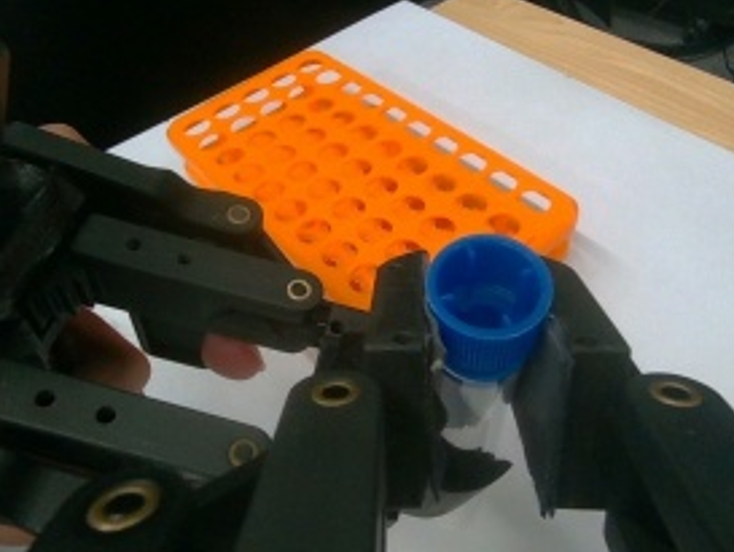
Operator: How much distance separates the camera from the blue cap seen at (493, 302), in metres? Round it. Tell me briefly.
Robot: Depth: 0.09 metres.
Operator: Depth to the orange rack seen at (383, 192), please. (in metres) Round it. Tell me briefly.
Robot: It's roughly 0.32 metres from the lens.
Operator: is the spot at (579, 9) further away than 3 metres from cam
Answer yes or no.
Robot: No.
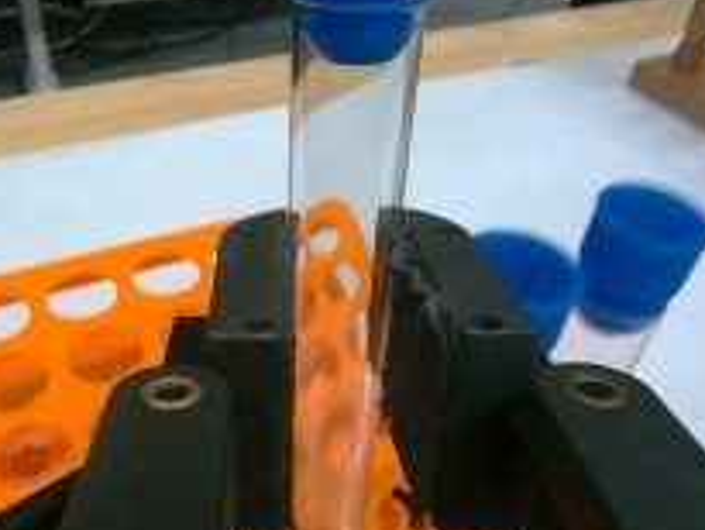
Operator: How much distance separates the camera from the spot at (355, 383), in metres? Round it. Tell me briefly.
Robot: Depth: 0.09 metres.
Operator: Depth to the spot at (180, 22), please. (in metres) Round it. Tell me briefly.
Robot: It's roughly 1.94 metres from the lens.
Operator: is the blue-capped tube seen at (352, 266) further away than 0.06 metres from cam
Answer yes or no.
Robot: Yes.
